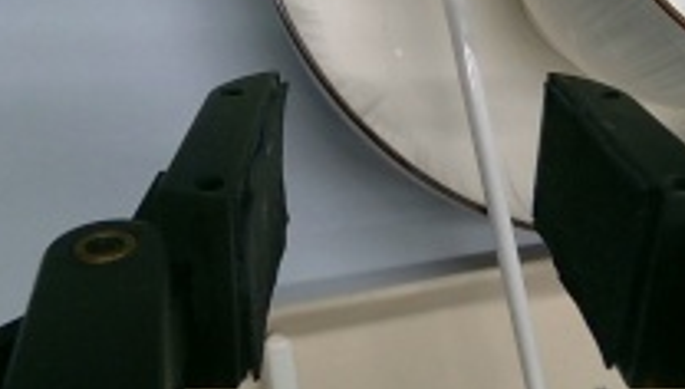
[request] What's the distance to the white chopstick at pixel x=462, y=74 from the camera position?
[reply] 198 millimetres
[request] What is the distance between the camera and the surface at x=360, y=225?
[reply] 202 millimetres
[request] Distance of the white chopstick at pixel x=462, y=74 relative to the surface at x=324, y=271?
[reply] 67 millimetres
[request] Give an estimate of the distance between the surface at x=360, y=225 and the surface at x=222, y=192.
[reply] 126 millimetres
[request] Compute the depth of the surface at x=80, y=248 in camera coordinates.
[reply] 75 millimetres
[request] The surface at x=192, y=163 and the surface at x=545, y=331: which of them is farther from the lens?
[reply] the surface at x=545, y=331
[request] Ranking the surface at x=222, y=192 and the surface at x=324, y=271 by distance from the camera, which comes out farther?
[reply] the surface at x=324, y=271
